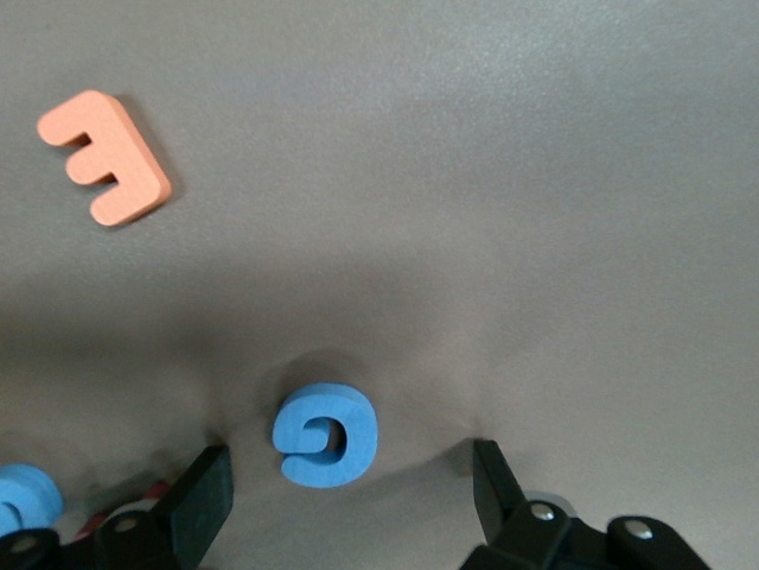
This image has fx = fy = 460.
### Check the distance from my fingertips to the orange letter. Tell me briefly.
About 12.0 cm from the orange letter.

